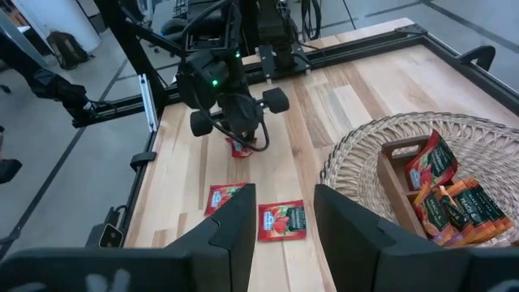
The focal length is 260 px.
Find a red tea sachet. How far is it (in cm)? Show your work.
Location: (281, 220)
Opposite edges: (280, 202), (282, 240)
Size in pixels = sqrt((282 - 280)^2 + (240 - 202)^2) = 38 px
Actual size ≈ 6.2 cm
Distance from the camera = focal length * actual size / size in pixels = 260 * 6.2 / 38 = 42.4 cm
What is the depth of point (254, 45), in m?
1.057
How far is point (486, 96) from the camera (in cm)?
51.0
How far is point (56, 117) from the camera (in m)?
2.798
